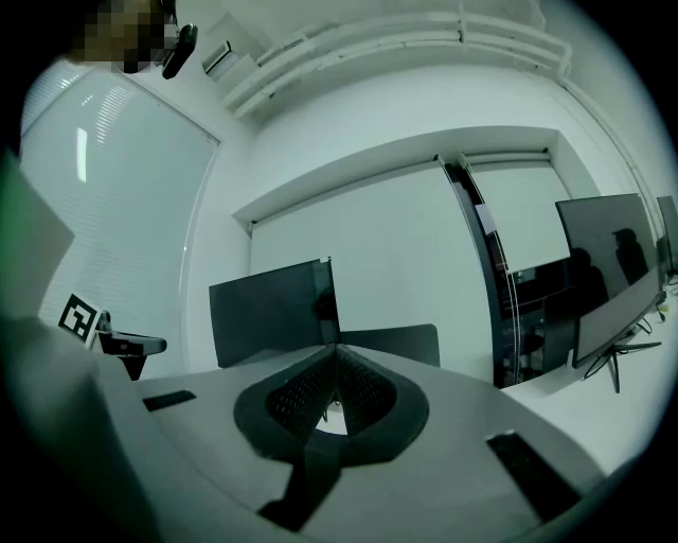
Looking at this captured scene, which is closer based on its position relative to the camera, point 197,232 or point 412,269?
point 412,269

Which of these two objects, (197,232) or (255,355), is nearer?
(255,355)

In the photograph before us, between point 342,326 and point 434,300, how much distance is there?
0.403 m

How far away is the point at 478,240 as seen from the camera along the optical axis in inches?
21.70

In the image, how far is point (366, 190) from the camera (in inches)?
30.38

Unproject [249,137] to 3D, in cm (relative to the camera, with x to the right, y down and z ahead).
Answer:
(-84.8, -126.2, 115.0)

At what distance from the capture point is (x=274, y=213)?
1015mm

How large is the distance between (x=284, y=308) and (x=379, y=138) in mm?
836

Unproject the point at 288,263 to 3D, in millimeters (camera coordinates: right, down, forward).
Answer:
(-283, -35, 884)

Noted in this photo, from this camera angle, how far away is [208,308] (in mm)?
741

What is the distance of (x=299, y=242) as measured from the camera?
0.881 m

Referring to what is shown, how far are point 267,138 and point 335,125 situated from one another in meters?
0.710

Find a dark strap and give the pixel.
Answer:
(307, 477)

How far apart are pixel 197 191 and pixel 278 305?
993mm

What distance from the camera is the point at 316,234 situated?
33.17 inches

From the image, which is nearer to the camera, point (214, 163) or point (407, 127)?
point (407, 127)

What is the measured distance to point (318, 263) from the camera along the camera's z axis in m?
0.388

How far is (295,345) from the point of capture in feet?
1.279
